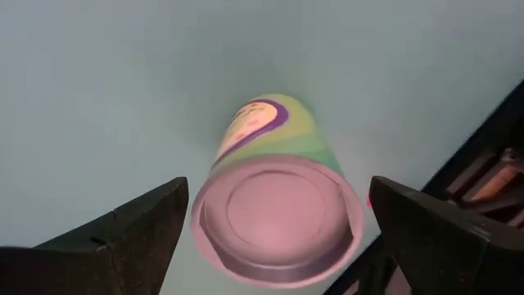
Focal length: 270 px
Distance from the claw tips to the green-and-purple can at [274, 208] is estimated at 1 centimetre.
